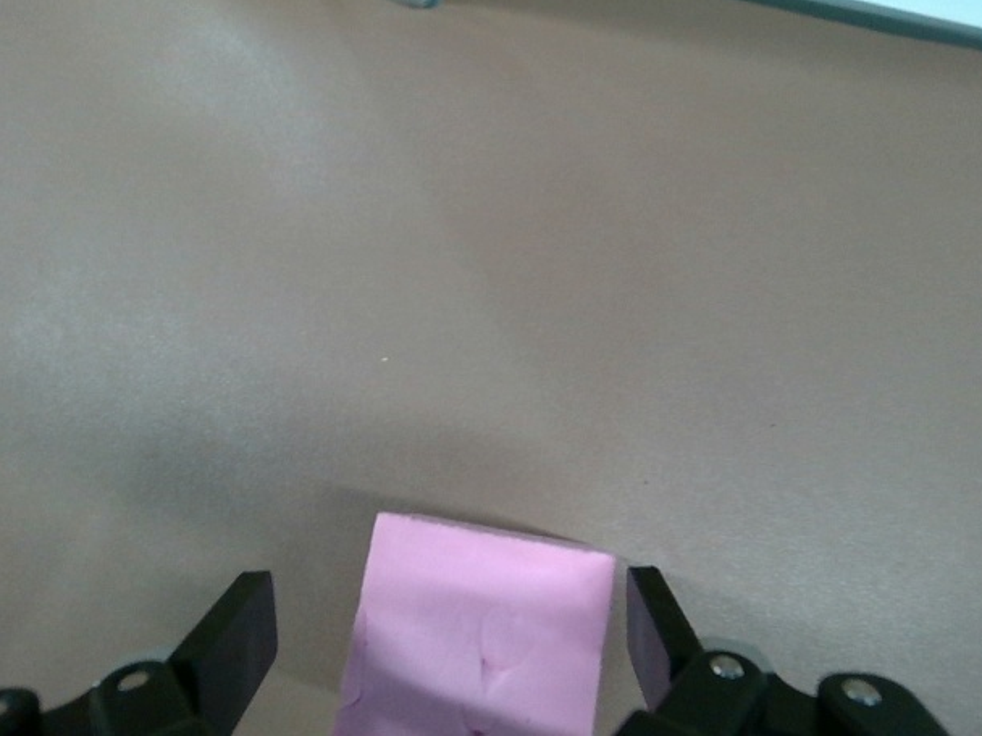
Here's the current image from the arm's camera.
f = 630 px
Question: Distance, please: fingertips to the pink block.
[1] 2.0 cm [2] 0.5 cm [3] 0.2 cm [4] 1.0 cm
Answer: [1] 2.0 cm

